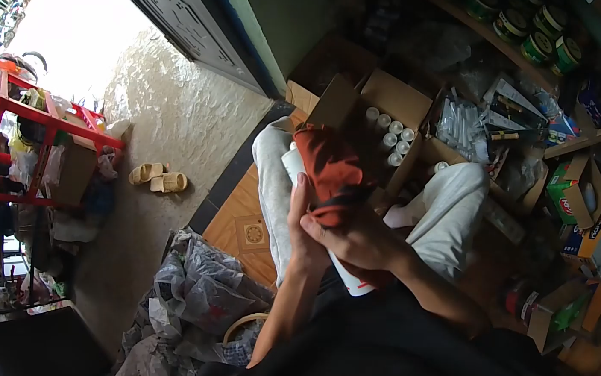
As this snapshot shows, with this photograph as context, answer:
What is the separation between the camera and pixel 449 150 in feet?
2.71

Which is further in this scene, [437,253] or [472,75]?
[472,75]

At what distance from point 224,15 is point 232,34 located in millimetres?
90

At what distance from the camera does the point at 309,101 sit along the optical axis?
919 millimetres

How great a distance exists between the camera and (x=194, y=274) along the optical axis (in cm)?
95.1

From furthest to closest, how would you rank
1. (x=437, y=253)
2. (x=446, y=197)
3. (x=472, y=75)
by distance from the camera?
1. (x=472, y=75)
2. (x=446, y=197)
3. (x=437, y=253)

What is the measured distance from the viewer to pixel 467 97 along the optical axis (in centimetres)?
80.6

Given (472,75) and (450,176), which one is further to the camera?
(472,75)

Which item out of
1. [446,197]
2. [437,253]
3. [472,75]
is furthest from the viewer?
[472,75]

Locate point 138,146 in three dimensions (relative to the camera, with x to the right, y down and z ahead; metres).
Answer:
(-0.944, -0.222, 1.293)

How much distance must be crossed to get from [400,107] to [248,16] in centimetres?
57.3

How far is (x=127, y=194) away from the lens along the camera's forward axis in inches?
49.02

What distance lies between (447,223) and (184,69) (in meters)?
1.46

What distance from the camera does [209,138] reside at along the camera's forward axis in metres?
1.23

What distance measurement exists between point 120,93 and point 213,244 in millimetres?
1169

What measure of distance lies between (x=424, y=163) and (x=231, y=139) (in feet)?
2.83

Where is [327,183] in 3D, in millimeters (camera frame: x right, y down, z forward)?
(31, -5, 301)

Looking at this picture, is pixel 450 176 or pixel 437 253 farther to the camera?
pixel 450 176

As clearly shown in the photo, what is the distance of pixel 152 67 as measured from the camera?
4.277 ft

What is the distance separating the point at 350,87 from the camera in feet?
2.79

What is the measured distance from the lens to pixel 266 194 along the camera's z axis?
59.2 cm

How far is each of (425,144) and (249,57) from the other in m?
0.70

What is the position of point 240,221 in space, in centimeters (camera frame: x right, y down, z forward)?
(-26.5, 15.0, 113.1)
